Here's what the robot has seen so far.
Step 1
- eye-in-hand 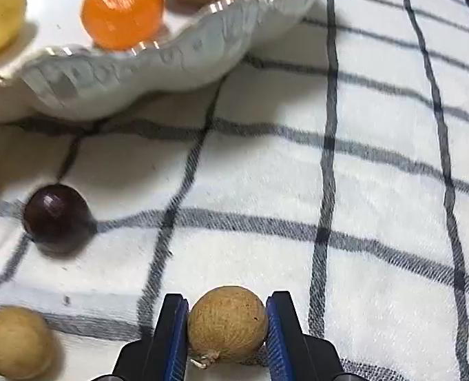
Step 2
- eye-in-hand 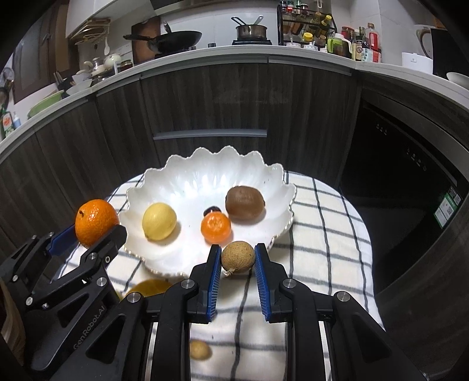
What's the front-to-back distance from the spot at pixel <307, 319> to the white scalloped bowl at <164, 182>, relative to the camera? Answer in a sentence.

Measured from the camera, the white scalloped bowl at <164, 182> sits behind the spot at pixel <307, 319> by 0.298 m.

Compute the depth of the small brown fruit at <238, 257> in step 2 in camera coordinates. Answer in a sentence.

The estimated depth of the small brown fruit at <238, 257> in step 2 from the camera is 0.106 m.

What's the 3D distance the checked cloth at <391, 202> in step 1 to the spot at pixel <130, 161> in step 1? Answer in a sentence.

Measured point to point, the checked cloth at <391, 202> in step 1 and the spot at pixel <130, 161> in step 1 are 0.118 m apart.

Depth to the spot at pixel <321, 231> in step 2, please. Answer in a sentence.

The spot at pixel <321, 231> in step 2 appears at a camera distance of 0.287 m.

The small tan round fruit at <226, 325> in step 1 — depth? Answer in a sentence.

The scene depth at the small tan round fruit at <226, 325> in step 1 is 0.106 m.

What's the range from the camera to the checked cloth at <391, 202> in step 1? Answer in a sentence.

The distance from the camera to the checked cloth at <391, 202> in step 1 is 0.177 m.

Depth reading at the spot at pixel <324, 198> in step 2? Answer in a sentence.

The spot at pixel <324, 198> in step 2 sits 0.346 m from the camera.

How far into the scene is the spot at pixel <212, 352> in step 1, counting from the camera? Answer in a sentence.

Looking through the camera, the spot at pixel <212, 352> in step 1 is about 0.106 m away.

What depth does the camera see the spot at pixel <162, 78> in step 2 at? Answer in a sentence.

The distance from the camera to the spot at pixel <162, 78> in step 2 is 0.629 m.

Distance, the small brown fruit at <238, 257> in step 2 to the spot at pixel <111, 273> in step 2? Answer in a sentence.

The small brown fruit at <238, 257> in step 2 and the spot at pixel <111, 273> in step 2 are 0.264 m apart.

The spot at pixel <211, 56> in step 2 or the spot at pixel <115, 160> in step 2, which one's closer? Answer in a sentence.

Comparing the spot at pixel <115, 160> in step 2 and the spot at pixel <211, 56> in step 2, the smaller distance from the camera belongs to the spot at pixel <211, 56> in step 2.

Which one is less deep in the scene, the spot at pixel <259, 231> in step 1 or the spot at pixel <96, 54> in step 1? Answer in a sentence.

Checking the spot at pixel <259, 231> in step 1 against the spot at pixel <96, 54> in step 1, the one with less depth is the spot at pixel <96, 54> in step 1.

